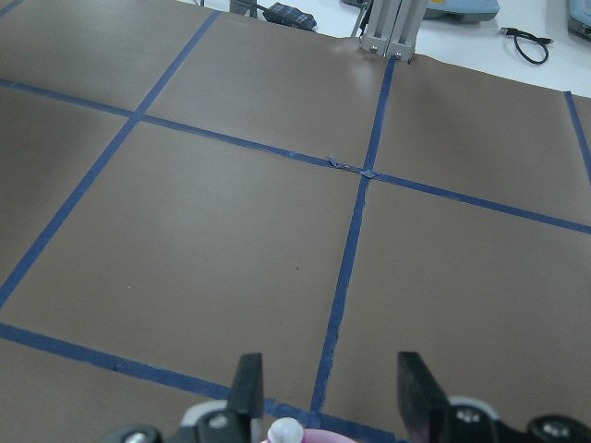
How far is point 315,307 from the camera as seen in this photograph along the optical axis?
33.9 centimetres

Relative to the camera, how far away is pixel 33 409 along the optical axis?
27.4 centimetres

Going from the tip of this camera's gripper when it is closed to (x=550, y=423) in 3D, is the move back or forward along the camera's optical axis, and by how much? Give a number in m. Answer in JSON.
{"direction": "back", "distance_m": 0.058}

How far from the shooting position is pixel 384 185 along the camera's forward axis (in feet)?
1.403

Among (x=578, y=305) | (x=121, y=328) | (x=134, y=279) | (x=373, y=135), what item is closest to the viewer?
(x=121, y=328)

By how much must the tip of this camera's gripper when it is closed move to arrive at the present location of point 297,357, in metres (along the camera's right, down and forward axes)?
(-0.011, 0.042, 0.153)

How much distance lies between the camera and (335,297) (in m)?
0.346

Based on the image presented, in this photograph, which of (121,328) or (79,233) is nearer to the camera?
(121,328)

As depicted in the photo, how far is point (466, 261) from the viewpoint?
1.253 feet

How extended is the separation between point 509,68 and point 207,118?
549 mm

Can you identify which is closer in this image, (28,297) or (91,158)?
(28,297)

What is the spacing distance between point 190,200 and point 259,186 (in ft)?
0.212

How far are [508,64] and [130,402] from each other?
76.2 cm

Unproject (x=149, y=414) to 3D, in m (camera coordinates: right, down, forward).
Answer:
(-0.097, 0.126, 0.280)

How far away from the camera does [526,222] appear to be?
418 mm

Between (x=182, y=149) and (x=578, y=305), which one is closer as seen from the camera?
(x=578, y=305)

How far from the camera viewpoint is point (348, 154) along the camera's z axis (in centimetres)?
44.9

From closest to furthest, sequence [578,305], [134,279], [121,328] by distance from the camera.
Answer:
[121,328], [134,279], [578,305]

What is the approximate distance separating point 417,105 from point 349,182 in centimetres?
16.1

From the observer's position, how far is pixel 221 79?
1.649 feet

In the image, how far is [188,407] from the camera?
285 millimetres

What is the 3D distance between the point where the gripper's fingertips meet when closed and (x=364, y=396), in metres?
0.159

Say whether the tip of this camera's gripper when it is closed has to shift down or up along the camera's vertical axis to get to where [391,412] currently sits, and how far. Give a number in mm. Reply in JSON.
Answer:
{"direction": "down", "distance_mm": 74}

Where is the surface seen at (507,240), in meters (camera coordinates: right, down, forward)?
(0.197, 0.018, 0.402)

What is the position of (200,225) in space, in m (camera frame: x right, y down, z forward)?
(-0.084, 0.004, 0.375)

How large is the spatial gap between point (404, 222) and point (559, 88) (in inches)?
19.87
